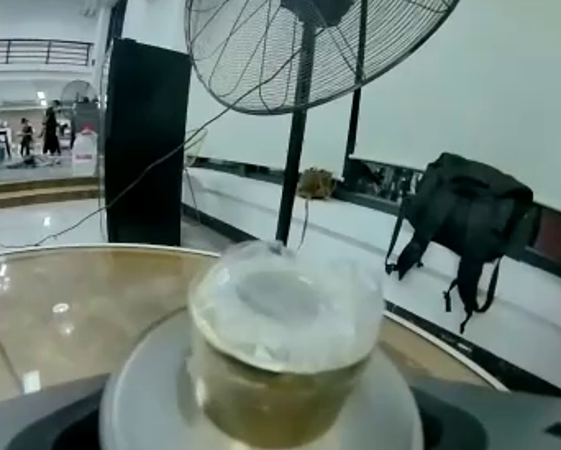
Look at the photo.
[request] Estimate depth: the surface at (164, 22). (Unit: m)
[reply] 2.26 meters.
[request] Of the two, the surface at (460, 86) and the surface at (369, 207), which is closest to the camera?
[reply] The surface at (460, 86).
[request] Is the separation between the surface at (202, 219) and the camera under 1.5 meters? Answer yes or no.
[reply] No.
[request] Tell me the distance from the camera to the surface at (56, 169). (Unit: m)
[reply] 2.59 meters.
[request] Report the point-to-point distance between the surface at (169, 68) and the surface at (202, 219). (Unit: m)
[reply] 1.22 meters.
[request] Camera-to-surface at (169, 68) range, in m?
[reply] 1.08 meters.
